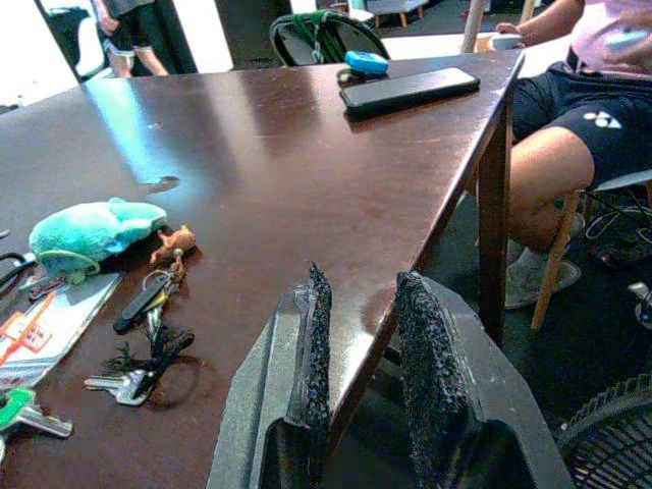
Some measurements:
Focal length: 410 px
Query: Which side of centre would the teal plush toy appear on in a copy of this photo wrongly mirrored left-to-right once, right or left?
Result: Right.
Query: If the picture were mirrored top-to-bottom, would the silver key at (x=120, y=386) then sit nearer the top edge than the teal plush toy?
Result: Yes.
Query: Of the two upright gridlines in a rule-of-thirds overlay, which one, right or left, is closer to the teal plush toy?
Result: Left.
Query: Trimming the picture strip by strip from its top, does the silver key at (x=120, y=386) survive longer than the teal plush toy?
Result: Yes.
